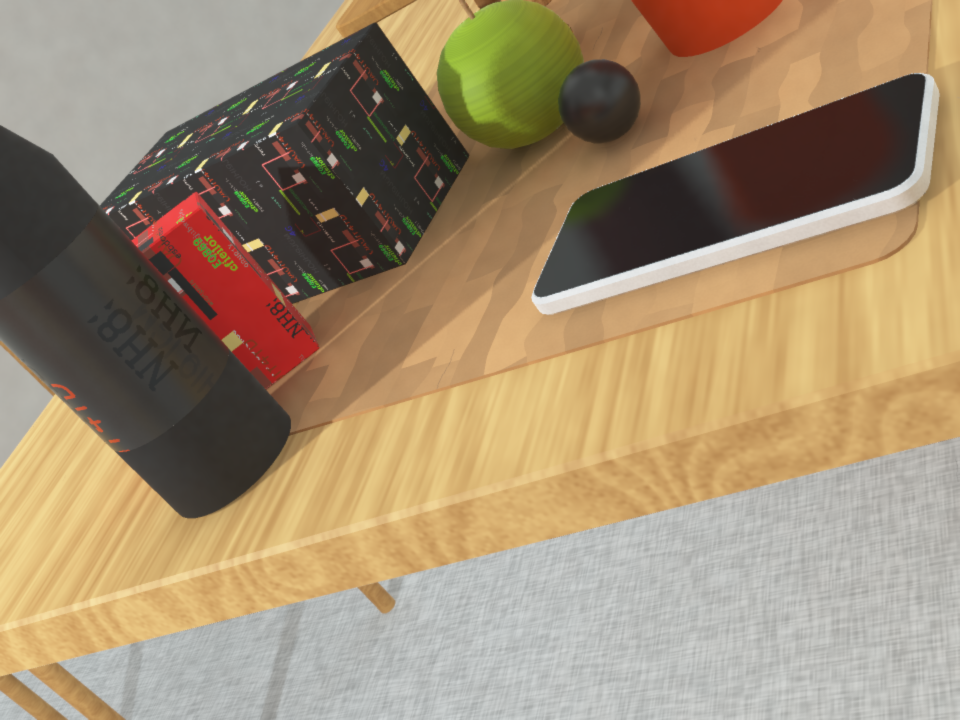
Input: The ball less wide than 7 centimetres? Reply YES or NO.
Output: YES.
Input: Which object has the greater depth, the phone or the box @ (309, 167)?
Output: Probably the box.
